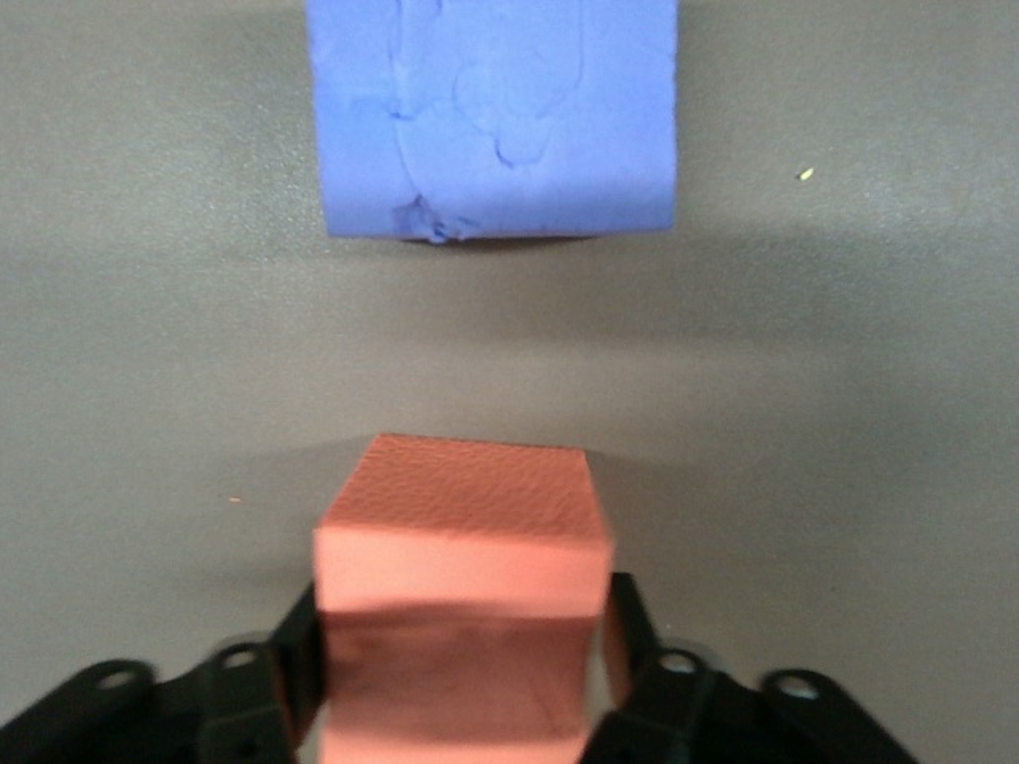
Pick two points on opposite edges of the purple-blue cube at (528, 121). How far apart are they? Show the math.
Real size: about 6.1 cm
Edge pixels: (316, 121), (675, 121)
Size in the image = 675 - 316 = 359 px
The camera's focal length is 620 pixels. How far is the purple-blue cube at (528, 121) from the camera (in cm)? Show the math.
Distance from the camera = focal length * real size / size in the image = 620 * 6.1 / 359 = 10.5 cm
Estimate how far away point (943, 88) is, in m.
0.16
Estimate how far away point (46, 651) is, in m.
0.20
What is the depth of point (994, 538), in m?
0.19
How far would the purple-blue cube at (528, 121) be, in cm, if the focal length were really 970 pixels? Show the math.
Distance from the camera = focal length * real size / size in the image = 970 * 6.1 / 359 = 16.5 cm
